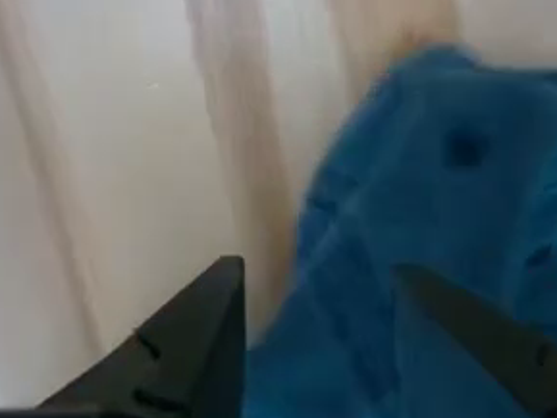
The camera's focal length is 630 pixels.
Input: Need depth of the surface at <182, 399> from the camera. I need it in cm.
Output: Approximately 6.2 centimetres
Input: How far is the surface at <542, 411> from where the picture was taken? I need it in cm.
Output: Approximately 6.2 centimetres
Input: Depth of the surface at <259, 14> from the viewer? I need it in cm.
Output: Approximately 20.7 centimetres
